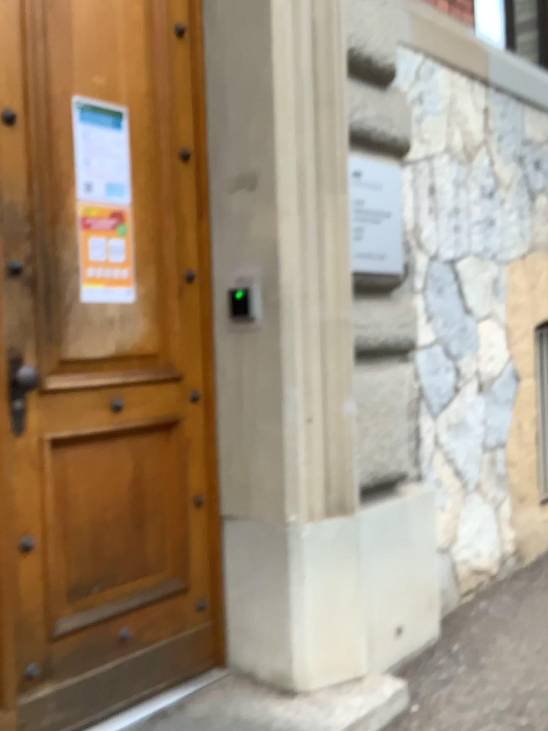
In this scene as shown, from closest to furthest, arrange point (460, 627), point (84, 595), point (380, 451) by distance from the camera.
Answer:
point (84, 595) → point (380, 451) → point (460, 627)

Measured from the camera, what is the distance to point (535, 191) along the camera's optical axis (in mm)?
4697

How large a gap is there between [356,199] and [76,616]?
5.47 feet

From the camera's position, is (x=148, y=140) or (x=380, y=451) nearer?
(x=148, y=140)

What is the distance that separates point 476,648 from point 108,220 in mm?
2170

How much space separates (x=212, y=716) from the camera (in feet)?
8.72

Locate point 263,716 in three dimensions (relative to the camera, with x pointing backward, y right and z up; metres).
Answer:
(-2.67, -0.03, -1.07)

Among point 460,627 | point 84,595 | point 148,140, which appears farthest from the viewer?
point 460,627

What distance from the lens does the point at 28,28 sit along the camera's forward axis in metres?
2.37

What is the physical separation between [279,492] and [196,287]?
0.73 m

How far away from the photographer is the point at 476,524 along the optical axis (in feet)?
13.4

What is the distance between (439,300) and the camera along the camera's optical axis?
3.74 metres

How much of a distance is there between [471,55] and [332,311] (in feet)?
6.01

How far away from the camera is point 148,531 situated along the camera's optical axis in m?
2.76

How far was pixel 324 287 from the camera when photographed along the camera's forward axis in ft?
9.25

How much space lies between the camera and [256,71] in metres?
2.77

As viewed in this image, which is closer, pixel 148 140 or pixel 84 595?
pixel 84 595

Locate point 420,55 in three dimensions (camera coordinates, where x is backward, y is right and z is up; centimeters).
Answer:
(-356, 60, 127)

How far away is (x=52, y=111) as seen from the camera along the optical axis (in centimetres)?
246

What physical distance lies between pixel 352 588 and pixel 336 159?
1.45 m

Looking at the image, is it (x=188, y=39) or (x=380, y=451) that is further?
(x=380, y=451)

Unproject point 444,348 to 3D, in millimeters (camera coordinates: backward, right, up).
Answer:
(-3773, 735, 77)

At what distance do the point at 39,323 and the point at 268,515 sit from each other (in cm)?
97
